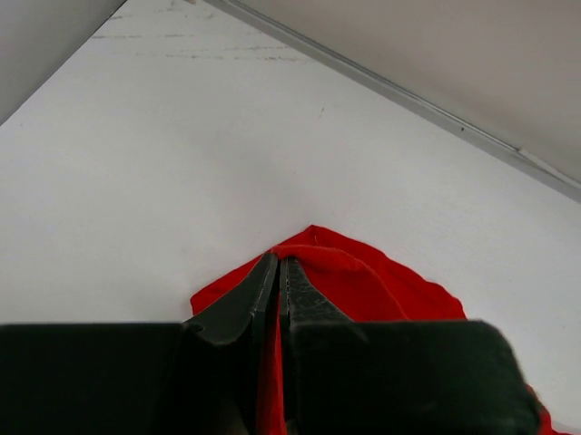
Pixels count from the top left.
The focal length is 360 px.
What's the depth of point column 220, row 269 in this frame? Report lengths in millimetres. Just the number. 369
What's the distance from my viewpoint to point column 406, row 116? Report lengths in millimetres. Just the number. 458
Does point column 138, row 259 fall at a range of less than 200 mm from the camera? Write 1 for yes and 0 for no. 0
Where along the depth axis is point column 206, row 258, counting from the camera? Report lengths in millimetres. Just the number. 370
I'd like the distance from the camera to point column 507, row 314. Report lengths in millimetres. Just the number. 392
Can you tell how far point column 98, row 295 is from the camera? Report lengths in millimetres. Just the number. 347
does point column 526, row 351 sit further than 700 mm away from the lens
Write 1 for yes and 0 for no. 0
